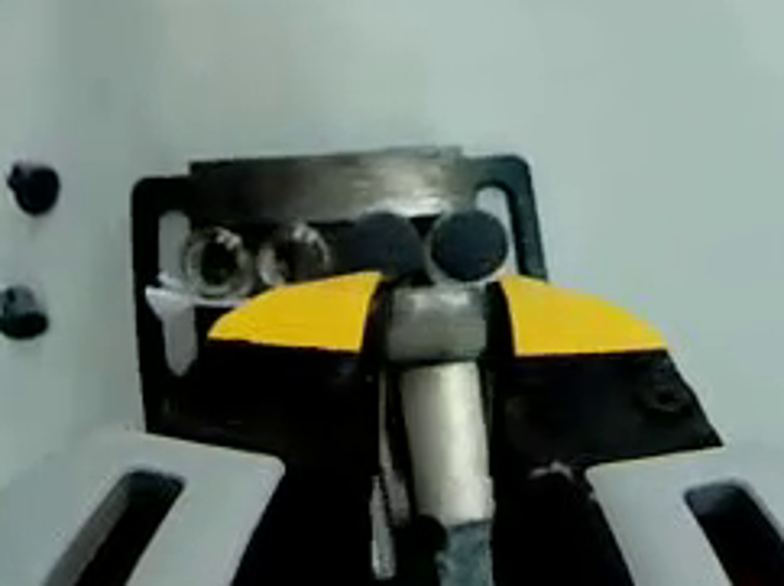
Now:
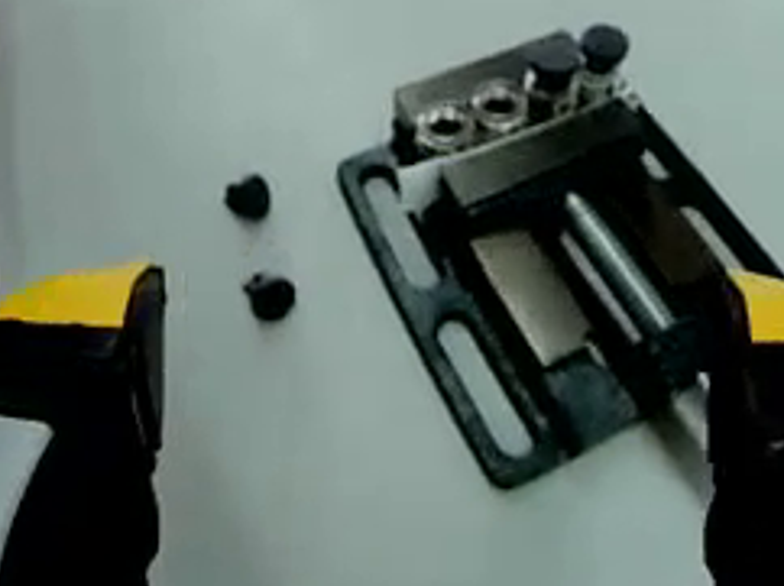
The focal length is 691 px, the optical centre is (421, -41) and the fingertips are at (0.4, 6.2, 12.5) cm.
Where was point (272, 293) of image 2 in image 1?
[20, 321]
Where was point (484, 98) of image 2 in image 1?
[285, 234]
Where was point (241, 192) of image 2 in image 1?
[27, 180]
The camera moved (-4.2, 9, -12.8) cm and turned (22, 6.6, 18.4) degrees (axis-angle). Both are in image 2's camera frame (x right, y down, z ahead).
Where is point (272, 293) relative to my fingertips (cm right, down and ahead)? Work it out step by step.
Same point in image 1: (20, 321)
Lens distortion: too large to triangulate
Estimated depth ≈ 22.6 cm
Right of the camera ≈ -5.4 cm
Down from the camera ≈ 12.1 cm
From the fingertips = (right, down, depth) − fingertips = (-5.4, 12.1, 22.6) − (0.4, 6.2, 12.5) = (-5.8, 5.9, 10.1) cm
Would closing now pinch that exact spot? no
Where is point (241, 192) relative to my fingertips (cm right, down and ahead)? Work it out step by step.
Same point in image 1: (27, 180)
Lens distortion: too large to triangulate
Estimated depth ≈ 26.0 cm
Right of the camera ≈ -7.2 cm
Down from the camera ≈ 9.4 cm
From the fingertips = (right, down, depth) − fingertips = (-7.2, 9.4, 26.0) − (0.4, 6.2, 12.5) = (-7.6, 3.2, 13.5) cm
Would closing now pinch that exact spot? no
